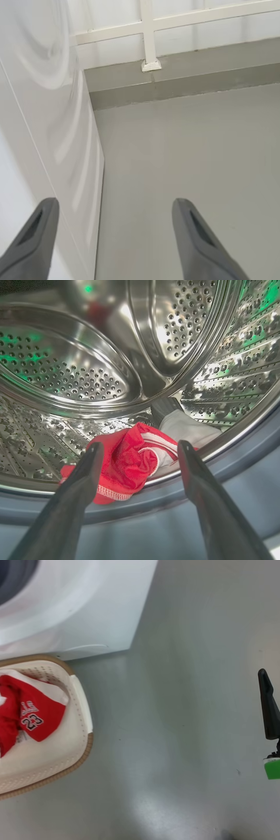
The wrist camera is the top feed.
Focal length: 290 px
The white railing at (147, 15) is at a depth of 1059 mm.
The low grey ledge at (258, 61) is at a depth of 1066 mm.
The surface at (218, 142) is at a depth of 819 mm.
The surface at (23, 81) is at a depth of 303 mm.
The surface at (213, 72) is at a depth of 1049 mm.
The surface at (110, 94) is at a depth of 1053 mm.
